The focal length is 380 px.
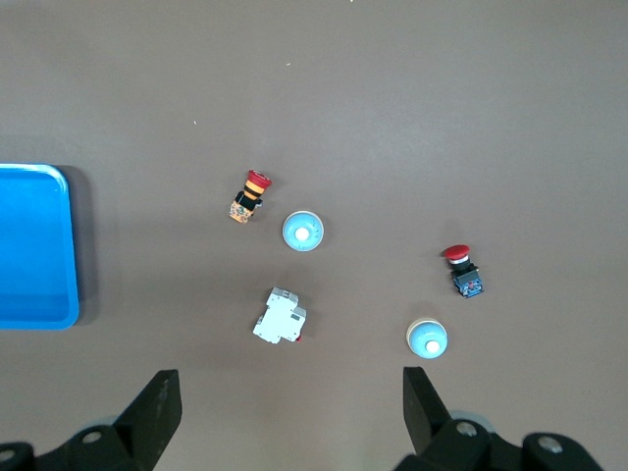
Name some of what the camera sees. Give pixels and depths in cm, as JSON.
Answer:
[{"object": "bell", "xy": [301, 230], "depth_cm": 56.6}, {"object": "button", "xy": [248, 195], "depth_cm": 57.2}]

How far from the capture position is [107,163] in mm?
593

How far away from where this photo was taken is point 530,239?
1.972 feet

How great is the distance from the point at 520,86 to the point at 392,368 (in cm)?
48.8

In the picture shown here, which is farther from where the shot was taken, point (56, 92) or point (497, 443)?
point (56, 92)

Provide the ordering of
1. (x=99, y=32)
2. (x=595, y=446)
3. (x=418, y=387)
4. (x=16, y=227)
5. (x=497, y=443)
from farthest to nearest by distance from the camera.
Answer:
(x=595, y=446) > (x=16, y=227) > (x=99, y=32) > (x=418, y=387) > (x=497, y=443)

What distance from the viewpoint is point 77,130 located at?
58.5 cm

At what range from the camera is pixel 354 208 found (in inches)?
23.60

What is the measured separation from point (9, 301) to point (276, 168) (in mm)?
501

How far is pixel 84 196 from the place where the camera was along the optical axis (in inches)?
23.70

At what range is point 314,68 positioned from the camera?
564 mm

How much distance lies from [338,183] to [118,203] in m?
0.352

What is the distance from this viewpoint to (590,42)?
54.9 cm

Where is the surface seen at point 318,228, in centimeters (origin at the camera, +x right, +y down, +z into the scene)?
(0.3, -1.3, 57.3)

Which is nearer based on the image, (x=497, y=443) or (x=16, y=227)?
(x=497, y=443)

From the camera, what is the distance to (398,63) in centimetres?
56.0

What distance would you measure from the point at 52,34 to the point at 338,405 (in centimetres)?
74.2

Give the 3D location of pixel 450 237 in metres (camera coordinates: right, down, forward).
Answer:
(0.215, 0.002, 0.604)
